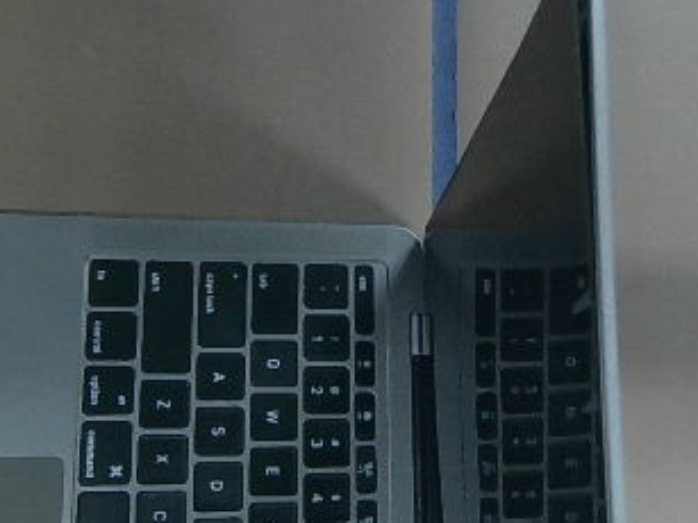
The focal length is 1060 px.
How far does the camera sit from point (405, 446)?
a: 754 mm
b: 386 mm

b

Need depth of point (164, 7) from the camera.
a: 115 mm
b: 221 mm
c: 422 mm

c

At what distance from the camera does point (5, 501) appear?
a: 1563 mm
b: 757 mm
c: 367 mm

c

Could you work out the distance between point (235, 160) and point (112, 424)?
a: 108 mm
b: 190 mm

a

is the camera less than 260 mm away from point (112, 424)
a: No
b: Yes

a

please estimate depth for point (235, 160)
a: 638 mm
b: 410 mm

b

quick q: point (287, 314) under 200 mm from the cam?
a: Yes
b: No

b

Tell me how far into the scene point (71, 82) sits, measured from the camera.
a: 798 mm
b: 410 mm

b

